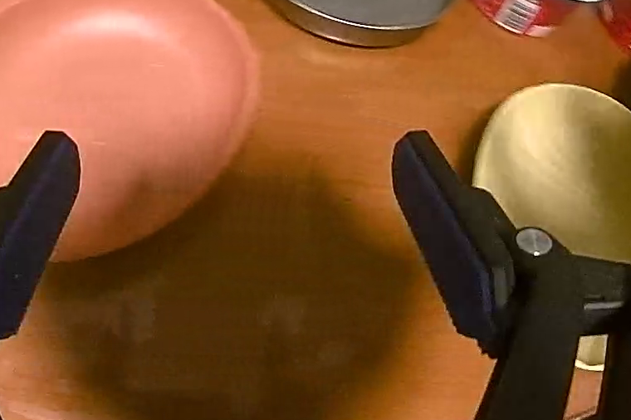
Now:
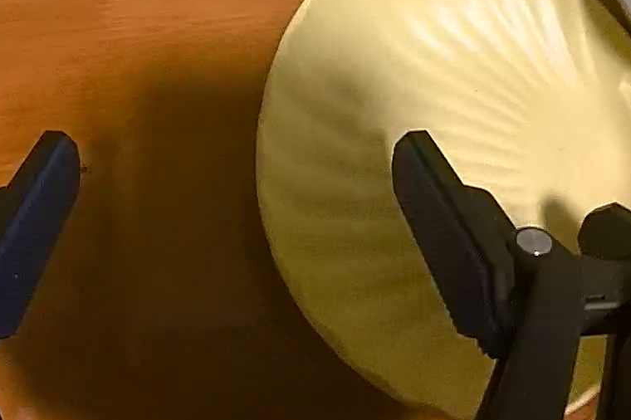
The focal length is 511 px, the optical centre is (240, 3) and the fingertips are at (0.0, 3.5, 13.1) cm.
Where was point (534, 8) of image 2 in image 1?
[616, 139]
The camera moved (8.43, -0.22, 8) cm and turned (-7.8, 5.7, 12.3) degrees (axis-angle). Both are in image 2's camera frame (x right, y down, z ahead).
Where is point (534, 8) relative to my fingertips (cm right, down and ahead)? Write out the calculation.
Match in image 1: (616, 139)
Lens distortion: too large to triangulate
Estimated depth ≈ 16.1 cm
Right of the camera ≈ 10.5 cm
Down from the camera ≈ 0.2 cm
From the fingertips = (right, down, depth) - fingertips = (10.5, 0.2, 16.1) - (0.0, 3.5, 13.1) = (10.5, -3.3, 3.0) cm
Between the fingers? no
